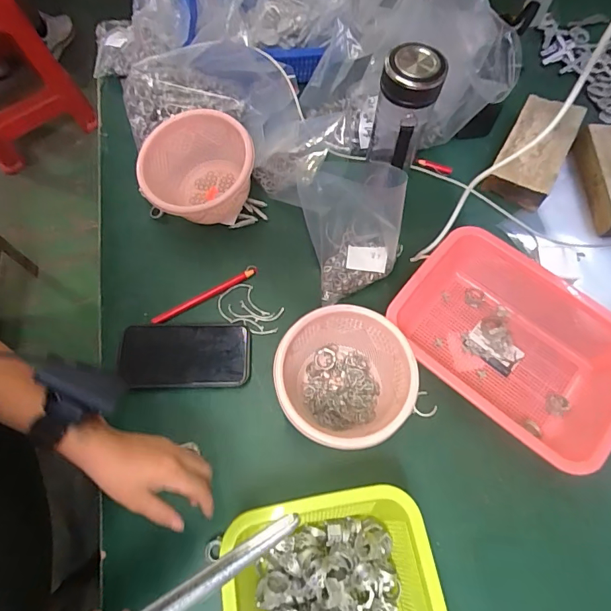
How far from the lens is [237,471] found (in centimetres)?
48.9

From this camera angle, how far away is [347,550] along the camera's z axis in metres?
0.437

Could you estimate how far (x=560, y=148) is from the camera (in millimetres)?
612

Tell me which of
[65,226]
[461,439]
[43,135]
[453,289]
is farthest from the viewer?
[43,135]

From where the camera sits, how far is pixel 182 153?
59.8cm

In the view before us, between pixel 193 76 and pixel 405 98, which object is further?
pixel 193 76

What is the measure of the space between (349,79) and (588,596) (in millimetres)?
688

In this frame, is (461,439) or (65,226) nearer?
(461,439)

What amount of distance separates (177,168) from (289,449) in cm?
41.3

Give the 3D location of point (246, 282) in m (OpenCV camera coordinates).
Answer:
(-0.079, -0.031, 0.575)

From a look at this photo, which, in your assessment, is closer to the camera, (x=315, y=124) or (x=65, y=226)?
(x=315, y=124)

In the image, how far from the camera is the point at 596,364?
51.9 cm

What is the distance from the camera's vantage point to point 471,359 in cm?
54.4

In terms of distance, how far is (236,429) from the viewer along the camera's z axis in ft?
1.681

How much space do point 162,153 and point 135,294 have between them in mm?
198

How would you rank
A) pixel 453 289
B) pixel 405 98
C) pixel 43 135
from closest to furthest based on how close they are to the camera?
pixel 405 98, pixel 453 289, pixel 43 135

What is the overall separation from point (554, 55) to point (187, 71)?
0.620 m

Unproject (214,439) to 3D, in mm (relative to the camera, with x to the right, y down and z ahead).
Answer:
(-107, 158, 506)

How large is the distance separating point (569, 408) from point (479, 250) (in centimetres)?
21.7

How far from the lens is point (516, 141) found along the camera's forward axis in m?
0.631

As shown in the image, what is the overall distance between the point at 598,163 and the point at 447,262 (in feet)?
0.931

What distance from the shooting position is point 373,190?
1.513 feet

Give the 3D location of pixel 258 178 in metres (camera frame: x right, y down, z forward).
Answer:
(-0.070, -0.187, 0.631)
